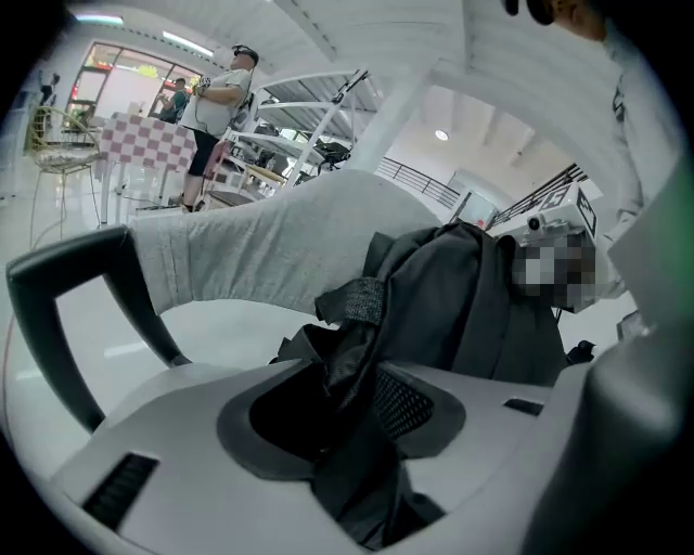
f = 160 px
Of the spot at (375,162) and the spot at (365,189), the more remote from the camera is the spot at (375,162).
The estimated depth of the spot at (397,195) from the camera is 26cm.
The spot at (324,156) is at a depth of 121cm.
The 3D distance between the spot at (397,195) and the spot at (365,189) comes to 6cm.
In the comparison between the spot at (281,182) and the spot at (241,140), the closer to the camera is the spot at (281,182).
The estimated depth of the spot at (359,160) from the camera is 130cm.
